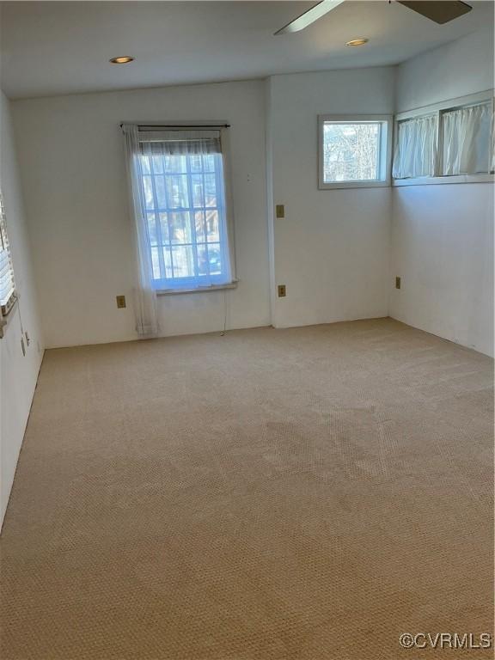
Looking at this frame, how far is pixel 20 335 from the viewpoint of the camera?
3.28m

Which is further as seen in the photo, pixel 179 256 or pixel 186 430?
pixel 179 256

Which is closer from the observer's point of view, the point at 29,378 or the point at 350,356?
the point at 29,378

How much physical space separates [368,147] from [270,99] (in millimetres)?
1093

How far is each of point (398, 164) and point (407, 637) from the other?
164 inches

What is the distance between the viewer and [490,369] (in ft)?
11.9

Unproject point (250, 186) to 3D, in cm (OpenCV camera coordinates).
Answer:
(3, -137, 473)

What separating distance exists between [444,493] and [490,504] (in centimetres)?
18

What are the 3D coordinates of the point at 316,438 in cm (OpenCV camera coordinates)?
(39, 61, 276)

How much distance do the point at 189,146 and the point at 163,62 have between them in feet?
3.72

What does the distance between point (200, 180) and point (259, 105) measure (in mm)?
890

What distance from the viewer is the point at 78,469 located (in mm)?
2553

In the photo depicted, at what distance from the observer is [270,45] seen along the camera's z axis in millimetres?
3199

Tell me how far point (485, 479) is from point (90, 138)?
13.0 feet

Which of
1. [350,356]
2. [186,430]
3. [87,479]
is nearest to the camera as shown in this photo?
[87,479]

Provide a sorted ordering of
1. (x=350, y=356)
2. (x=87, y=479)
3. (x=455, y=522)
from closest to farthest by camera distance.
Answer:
1. (x=455, y=522)
2. (x=87, y=479)
3. (x=350, y=356)

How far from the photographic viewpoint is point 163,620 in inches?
64.3

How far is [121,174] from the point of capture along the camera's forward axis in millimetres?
4434

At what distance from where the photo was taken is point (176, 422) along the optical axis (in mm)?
3033

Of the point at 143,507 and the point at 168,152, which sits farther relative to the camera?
the point at 168,152

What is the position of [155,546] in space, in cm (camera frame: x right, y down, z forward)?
(-37, 86, 197)

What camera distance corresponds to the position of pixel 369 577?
5.79 feet

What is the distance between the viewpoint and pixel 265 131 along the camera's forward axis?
4633mm
